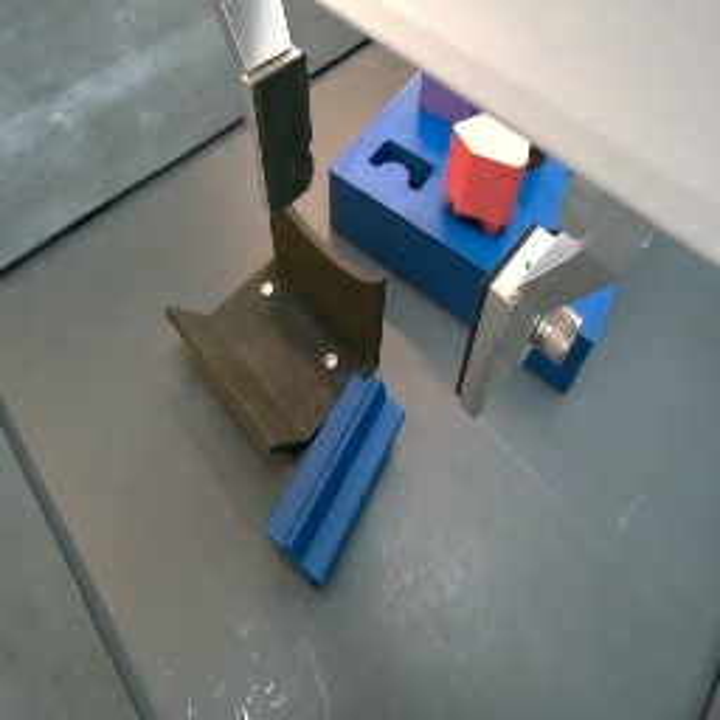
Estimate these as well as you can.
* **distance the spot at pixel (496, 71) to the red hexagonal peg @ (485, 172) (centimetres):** 25.1
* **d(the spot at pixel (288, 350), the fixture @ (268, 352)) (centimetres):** 1.5
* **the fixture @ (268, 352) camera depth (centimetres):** 33.8
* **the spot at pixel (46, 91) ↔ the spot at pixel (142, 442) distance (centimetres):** 26.6
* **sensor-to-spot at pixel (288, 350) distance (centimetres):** 34.0
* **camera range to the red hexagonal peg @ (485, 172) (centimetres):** 30.6
